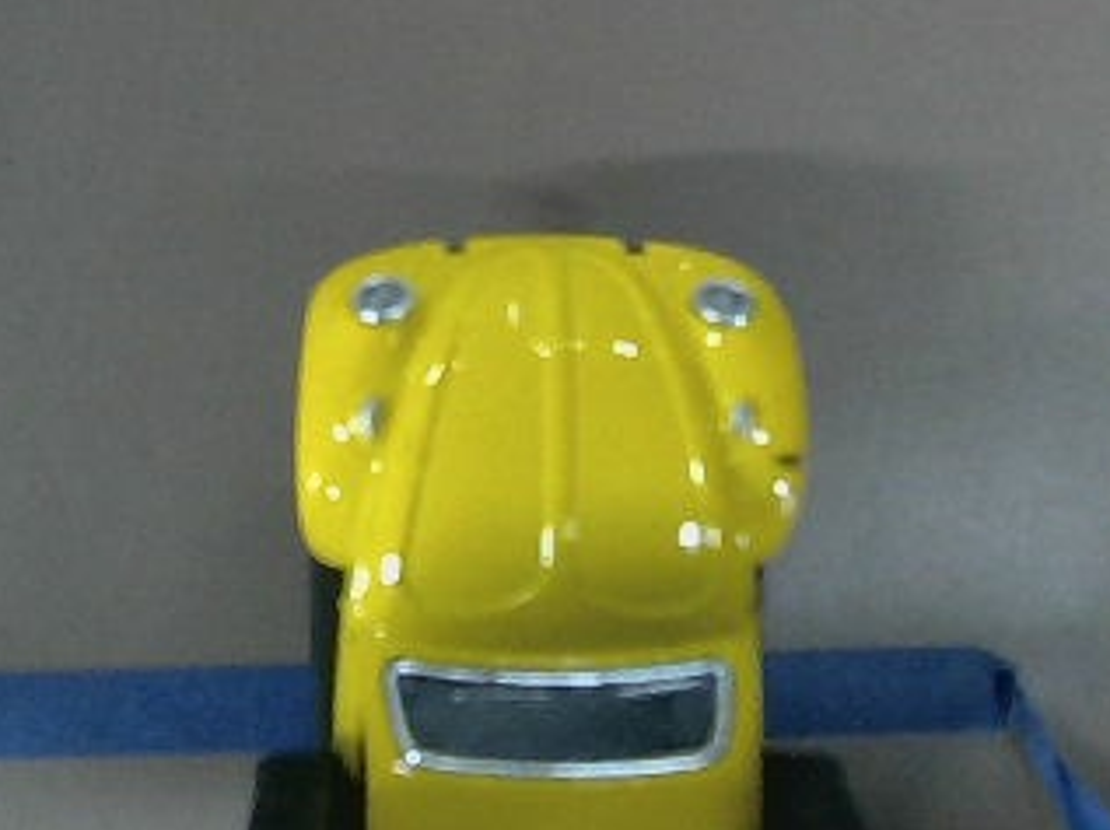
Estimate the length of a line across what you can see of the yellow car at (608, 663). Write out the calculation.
Real span ≈ 3.8 cm
Opposite edges: (334, 663), (758, 663)
Apparent span = 758 − 334 = 424 px
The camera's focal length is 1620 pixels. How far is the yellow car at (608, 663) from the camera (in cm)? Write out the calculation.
Distance = focal length × real span ÷ apparent span = 1620 × 3.8 ÷ 424 = 14.5 cm
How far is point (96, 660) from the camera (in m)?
0.189
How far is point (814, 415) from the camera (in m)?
0.189
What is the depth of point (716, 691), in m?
0.142
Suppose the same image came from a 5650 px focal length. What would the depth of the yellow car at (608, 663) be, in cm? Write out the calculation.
Distance = focal length × real span ÷ apparent span = 5650 × 3.8 ÷ 424 = 50.6 cm
